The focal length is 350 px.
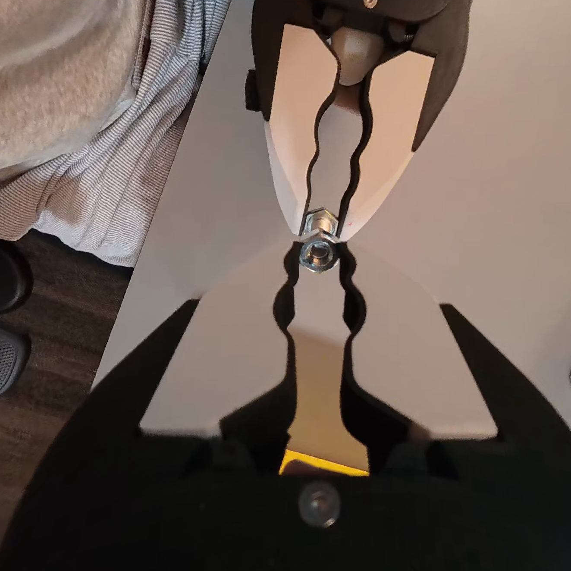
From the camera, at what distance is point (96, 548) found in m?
0.05

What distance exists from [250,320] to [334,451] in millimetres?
380

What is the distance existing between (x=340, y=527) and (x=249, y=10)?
331 millimetres

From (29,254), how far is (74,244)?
2.613ft

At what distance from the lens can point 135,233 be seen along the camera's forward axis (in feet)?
1.31

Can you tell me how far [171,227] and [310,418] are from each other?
9.90 inches

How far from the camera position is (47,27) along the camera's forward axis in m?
0.22

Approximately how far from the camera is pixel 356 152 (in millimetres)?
163

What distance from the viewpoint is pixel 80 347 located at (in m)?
1.20

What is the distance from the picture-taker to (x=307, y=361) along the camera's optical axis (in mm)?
373

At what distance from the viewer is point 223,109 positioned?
0.944 feet

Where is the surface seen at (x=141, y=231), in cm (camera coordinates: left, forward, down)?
(15.4, 39.7, -6.1)

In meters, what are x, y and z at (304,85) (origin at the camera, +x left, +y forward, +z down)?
(-0.010, 0.151, -0.091)

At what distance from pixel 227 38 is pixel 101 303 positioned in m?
1.04

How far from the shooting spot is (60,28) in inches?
9.20

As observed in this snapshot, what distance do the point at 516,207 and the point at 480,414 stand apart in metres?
0.33

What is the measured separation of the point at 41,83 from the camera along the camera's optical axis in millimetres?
251

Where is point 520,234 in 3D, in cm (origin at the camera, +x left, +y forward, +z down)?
(-23.8, 32.3, -5.2)
